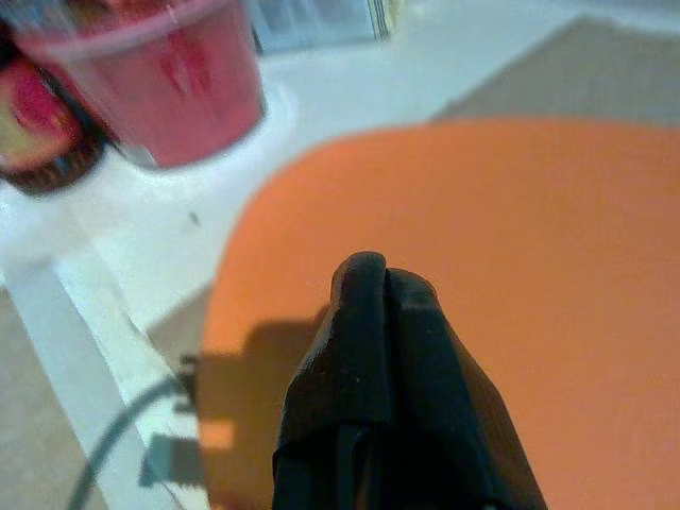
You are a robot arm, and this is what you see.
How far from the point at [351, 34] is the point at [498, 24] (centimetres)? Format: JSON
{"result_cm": 11.1}

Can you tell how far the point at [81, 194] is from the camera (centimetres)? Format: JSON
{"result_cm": 27.9}

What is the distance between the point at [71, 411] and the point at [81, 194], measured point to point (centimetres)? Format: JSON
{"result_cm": 16.1}

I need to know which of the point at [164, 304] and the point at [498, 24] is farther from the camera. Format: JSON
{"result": "point at [498, 24]"}

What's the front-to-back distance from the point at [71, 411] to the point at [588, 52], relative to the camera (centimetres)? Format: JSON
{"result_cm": 9.7}

